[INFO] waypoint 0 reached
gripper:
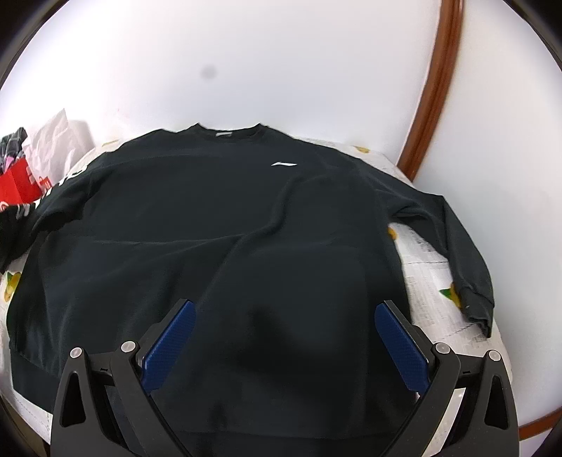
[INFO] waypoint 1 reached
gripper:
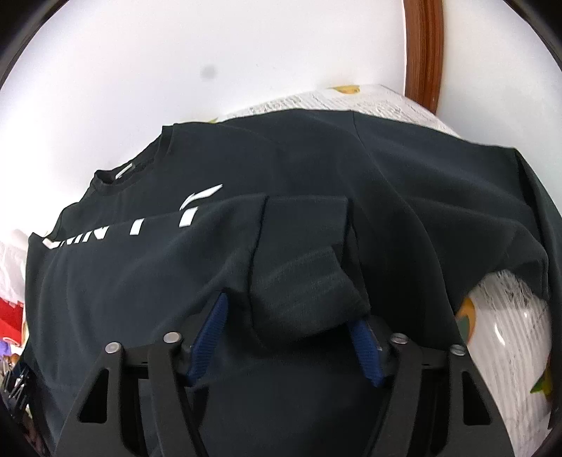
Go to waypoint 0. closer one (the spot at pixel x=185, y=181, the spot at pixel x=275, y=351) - The spot at pixel x=275, y=351
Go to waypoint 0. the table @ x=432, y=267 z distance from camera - 27.7 centimeters
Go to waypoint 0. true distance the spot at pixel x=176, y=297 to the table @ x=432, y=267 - 33.9 centimeters
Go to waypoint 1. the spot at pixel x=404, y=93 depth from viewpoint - 32.6 centimeters
